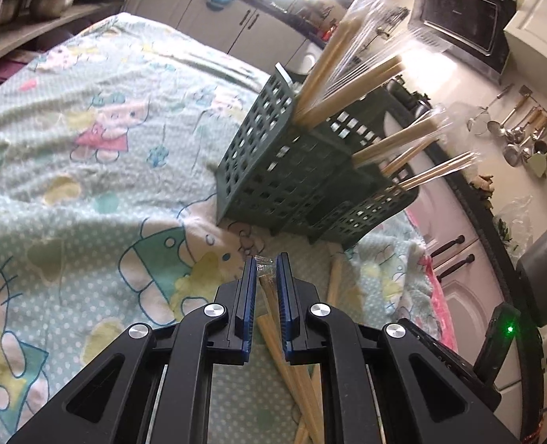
For the spot at pixel x=408, y=282 and the cartoon-cat tablecloth @ x=65, y=175, whose distance to the camera is larger?
spot at pixel x=408, y=282
The spot at pixel x=368, y=227 — depth (m)? Digits only.
0.266
How far away does the spot at pixel x=76, y=175 sit from the point where this was shot (m)? Digits only.
0.140
Which is the far one, the spot at pixel x=338, y=146 or the spot at pixel x=353, y=28?
spot at pixel x=338, y=146
